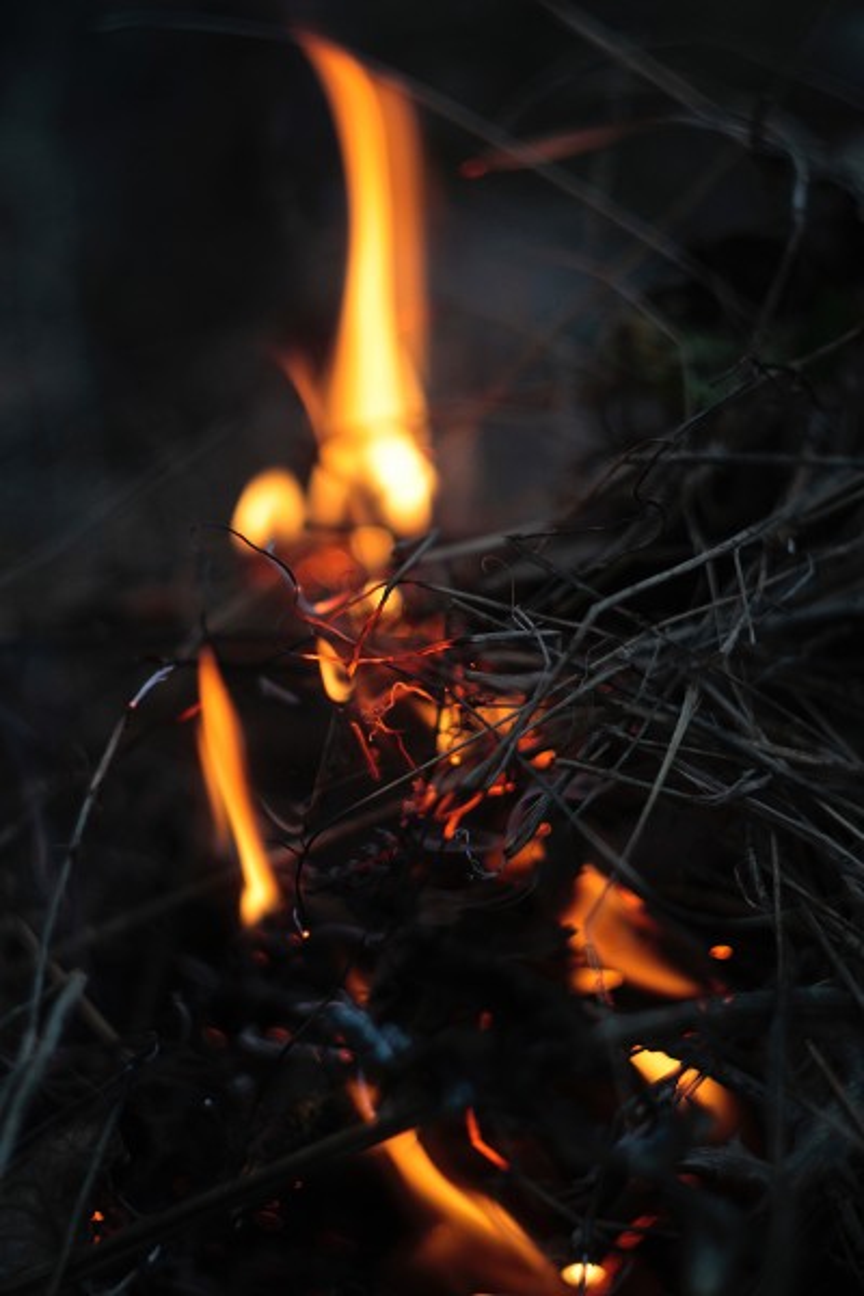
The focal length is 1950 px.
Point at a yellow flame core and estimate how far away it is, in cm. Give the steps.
Pixel: (376, 312)
Opposite edges: (351, 57), (376, 519)
Size in pixels = √((376 − 351)² + (519 − 57)²) = 463 px
Real size ≈ 10.0 cm
Depth = focal length × real size ÷ size in pixels = 1950 × 10.0 ÷ 463 = 42.1 cm
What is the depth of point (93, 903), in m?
0.336
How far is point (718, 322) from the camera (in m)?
0.366
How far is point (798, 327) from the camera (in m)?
0.355
